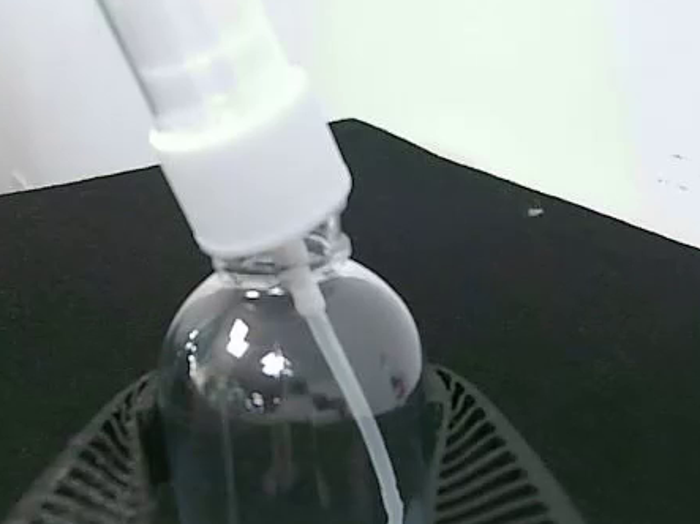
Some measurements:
[INFO] closer to camera (the spot at [59, 335] vs the spot at [425, 235]): the spot at [59, 335]
[INFO] the spot at [397, 136] camera distance: 474 millimeters
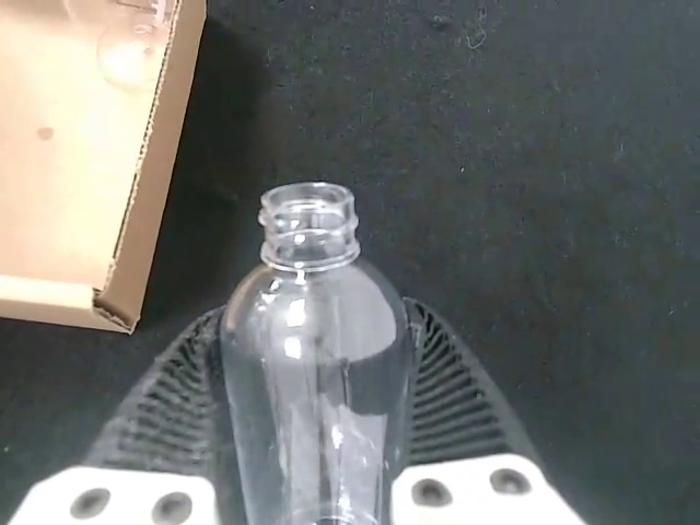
[INFO] the box at [67, 164] camera distance: 206 millimeters
